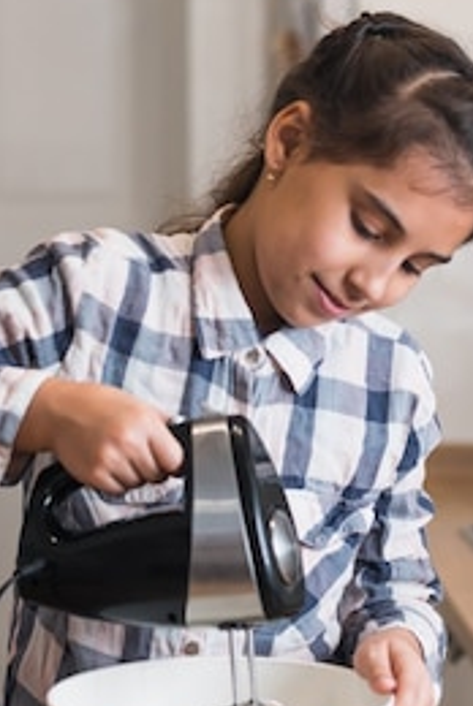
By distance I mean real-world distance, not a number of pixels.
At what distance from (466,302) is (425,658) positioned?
176 cm

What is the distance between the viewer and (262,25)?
359 cm

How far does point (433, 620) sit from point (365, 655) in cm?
14

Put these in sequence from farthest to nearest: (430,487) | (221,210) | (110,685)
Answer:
(430,487), (221,210), (110,685)

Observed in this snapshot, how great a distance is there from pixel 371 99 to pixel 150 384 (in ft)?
0.92

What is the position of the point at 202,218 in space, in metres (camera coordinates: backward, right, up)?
(-1.84, -0.03, 0.11)

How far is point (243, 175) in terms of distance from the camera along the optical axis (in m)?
1.81

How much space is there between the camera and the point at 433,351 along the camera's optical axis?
3395mm

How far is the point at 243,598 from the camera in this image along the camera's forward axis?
1.36 m

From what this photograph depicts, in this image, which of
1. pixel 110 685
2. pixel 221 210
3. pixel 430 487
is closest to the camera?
pixel 110 685

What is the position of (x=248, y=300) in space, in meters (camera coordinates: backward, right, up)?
(-1.76, 0.01, 0.04)

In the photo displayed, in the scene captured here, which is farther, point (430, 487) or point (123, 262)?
point (430, 487)

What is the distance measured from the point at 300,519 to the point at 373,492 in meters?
0.08

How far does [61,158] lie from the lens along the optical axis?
12.7 ft

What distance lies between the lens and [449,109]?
1.61 metres

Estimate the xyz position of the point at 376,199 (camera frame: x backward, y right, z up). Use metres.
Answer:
(-1.60, 0.10, 0.11)

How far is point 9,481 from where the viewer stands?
1536 mm

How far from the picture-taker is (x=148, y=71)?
3.89 meters

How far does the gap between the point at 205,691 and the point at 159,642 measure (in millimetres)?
166

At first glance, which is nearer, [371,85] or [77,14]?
[371,85]

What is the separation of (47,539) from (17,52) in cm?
251

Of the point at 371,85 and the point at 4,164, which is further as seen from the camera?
the point at 4,164

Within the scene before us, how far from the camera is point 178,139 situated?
12.8ft
